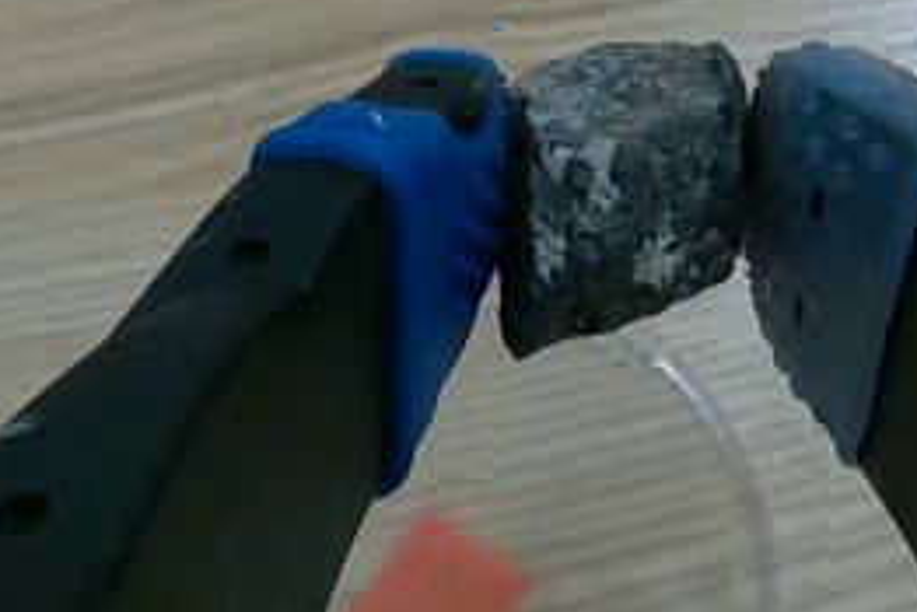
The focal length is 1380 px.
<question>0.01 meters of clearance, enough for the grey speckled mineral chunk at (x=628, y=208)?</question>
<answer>no</answer>
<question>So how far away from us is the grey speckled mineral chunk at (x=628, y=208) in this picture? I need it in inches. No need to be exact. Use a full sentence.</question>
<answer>Measured from the camera, the grey speckled mineral chunk at (x=628, y=208) is 6 inches away.</answer>
